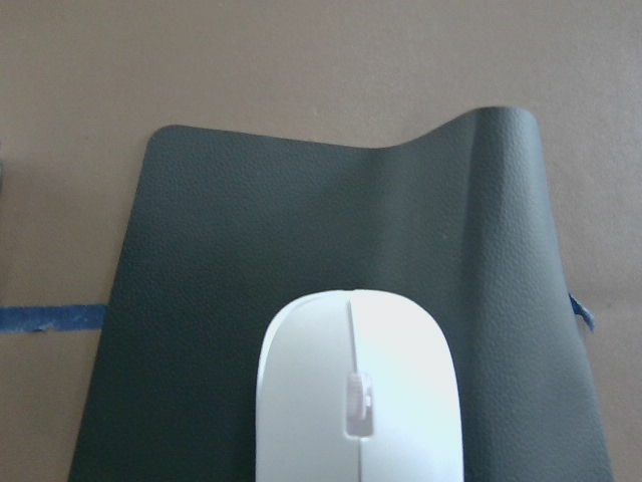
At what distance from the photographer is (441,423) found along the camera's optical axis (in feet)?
0.421

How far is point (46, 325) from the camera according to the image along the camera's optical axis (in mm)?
176

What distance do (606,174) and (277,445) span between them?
0.185m

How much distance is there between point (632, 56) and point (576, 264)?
0.117m

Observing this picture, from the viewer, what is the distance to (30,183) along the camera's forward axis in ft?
0.625

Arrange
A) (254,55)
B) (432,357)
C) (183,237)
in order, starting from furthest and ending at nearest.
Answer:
1. (254,55)
2. (183,237)
3. (432,357)

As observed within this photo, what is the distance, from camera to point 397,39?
22.4 centimetres

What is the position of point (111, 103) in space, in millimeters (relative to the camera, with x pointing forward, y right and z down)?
(203, -91, -61)

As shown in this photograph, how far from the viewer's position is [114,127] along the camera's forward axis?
7.89 inches

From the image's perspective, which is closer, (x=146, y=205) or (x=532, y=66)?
(x=146, y=205)

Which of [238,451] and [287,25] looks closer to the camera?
[238,451]

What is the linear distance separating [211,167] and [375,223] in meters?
0.073

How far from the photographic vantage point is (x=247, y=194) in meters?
0.195

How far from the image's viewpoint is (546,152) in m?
0.212

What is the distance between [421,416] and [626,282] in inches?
5.01

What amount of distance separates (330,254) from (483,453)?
3.59 inches

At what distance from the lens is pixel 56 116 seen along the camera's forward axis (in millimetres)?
200

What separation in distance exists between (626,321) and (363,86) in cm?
15.1

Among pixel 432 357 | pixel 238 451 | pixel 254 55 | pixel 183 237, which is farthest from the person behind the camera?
pixel 254 55

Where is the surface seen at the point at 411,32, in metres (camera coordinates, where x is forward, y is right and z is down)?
(0.225, 0.044, -0.102)

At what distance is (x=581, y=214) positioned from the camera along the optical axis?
20.4 centimetres

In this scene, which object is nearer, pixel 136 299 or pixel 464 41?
pixel 136 299

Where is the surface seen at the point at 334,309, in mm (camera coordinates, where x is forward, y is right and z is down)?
(134, 4, 19)
